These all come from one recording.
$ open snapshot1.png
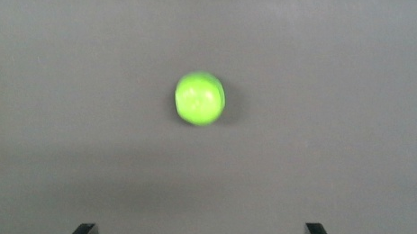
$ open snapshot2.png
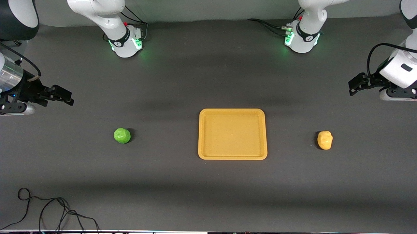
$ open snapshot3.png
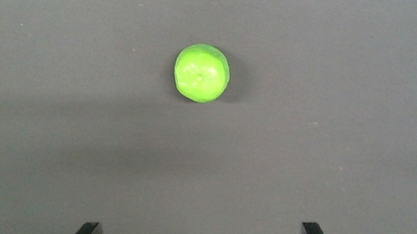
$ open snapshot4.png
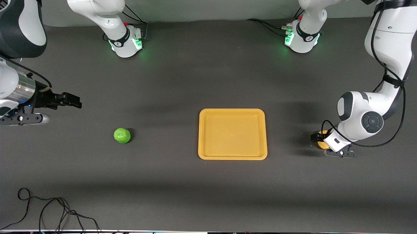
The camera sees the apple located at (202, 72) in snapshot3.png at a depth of 444 millimeters.
